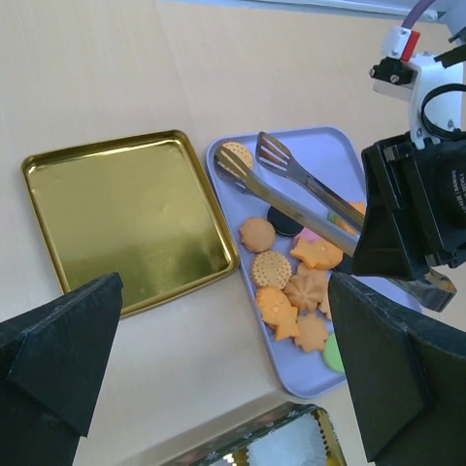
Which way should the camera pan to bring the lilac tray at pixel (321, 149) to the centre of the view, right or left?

right

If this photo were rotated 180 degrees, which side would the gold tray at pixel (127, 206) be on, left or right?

right

